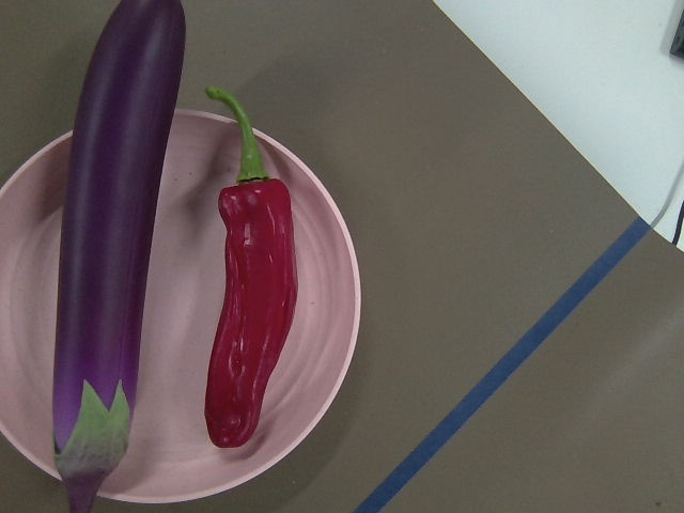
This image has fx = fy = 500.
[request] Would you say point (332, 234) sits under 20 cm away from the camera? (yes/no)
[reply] No
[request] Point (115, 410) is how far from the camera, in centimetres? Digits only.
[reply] 22.4
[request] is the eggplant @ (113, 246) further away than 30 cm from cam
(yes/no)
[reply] No
